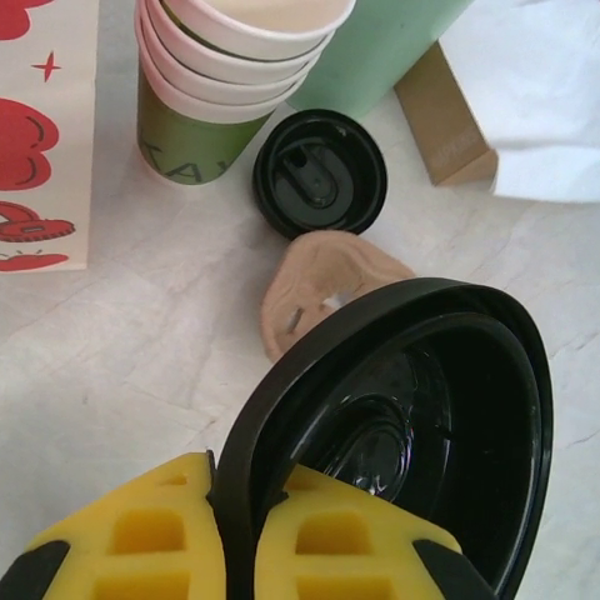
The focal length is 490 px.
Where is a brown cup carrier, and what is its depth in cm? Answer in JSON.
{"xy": [328, 269], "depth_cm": 31.9}
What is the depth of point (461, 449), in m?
0.121
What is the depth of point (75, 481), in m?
0.268
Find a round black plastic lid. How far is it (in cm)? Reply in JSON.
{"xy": [320, 178], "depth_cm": 33.7}
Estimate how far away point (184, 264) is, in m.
0.316
